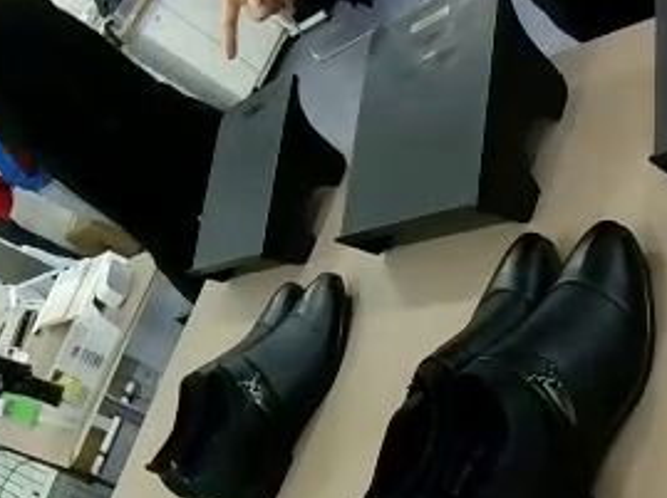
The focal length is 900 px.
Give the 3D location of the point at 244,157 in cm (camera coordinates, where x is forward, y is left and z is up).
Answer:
(118.7, 11.8, 12.3)

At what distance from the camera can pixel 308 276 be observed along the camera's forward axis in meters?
1.08

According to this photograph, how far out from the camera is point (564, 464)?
533mm

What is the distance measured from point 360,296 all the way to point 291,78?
347mm

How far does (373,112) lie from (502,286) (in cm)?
30.5

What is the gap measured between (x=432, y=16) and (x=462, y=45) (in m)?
0.07

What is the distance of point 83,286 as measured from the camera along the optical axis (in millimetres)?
2501

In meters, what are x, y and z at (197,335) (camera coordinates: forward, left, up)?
(1.276, 0.196, -0.123)

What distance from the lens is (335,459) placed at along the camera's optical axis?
0.82 meters

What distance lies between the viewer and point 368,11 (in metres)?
3.95

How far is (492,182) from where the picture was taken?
2.480ft

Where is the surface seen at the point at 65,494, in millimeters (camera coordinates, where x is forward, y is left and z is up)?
(2039, 648, -580)

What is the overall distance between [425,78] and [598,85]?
6.56 inches

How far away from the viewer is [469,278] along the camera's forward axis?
31.67 inches

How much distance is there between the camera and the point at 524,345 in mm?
571

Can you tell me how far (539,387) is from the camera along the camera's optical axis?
54.4 cm
